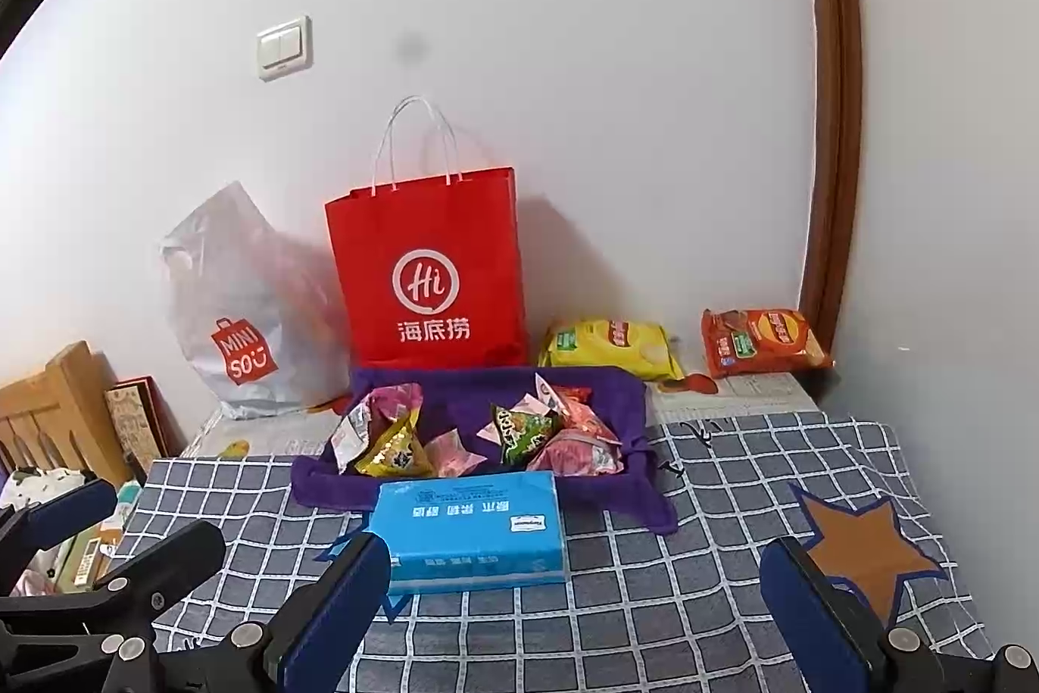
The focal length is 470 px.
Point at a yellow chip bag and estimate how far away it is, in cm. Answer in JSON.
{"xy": [640, 348], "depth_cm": 62.1}
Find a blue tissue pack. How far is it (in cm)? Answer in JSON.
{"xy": [492, 529], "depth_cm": 34.0}
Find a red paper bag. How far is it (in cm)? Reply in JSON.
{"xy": [425, 253], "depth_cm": 50.6}
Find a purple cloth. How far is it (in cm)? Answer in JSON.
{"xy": [459, 400], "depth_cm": 57.6}
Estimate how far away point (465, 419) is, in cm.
54.8
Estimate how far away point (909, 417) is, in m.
0.509
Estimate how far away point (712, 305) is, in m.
0.705
